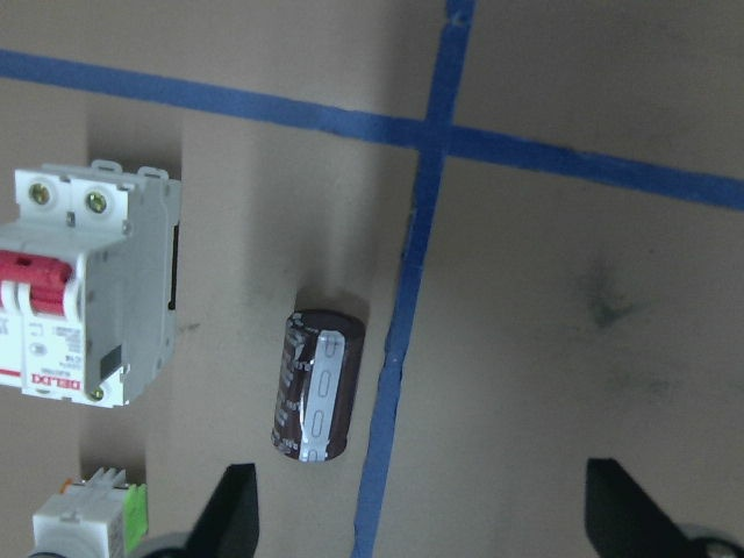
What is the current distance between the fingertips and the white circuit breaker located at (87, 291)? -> 10.7 cm.
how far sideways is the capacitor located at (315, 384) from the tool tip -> 3.3 cm to the left.
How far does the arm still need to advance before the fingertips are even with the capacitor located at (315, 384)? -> 3.2 cm.
